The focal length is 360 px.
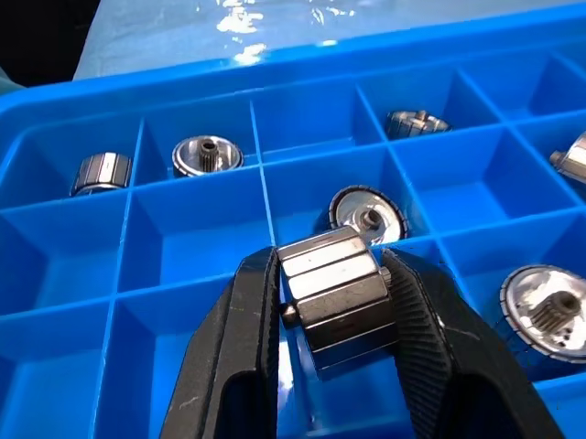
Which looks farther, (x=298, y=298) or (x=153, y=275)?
(x=153, y=275)

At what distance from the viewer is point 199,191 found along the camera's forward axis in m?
0.151

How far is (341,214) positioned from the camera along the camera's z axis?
5.49 inches

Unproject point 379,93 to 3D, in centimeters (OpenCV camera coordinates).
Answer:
(4.6, -6.7, 18.3)

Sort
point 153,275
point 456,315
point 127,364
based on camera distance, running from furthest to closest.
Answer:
1. point 153,275
2. point 127,364
3. point 456,315

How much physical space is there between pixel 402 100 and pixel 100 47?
30.4 centimetres

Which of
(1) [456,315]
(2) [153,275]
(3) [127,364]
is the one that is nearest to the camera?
(1) [456,315]

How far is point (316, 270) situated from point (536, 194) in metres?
0.115

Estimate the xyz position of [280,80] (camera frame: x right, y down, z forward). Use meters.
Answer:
(-0.004, -0.069, 0.172)

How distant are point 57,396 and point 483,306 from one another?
0.158 metres

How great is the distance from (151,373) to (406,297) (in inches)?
3.77

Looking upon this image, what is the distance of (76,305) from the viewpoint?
118mm

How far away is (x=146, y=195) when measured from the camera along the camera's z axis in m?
0.150

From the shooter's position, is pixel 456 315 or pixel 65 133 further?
pixel 65 133

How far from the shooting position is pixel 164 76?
166 mm

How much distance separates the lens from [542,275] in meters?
0.123

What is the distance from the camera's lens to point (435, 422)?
6.8 centimetres

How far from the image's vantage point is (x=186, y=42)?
0.335 metres

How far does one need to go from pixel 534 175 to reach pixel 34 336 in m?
0.203

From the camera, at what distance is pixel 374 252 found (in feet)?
0.409

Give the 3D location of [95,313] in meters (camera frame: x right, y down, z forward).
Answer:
(-0.065, 0.030, 0.121)

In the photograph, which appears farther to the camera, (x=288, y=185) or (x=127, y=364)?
(x=288, y=185)

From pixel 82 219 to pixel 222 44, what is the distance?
0.790 feet
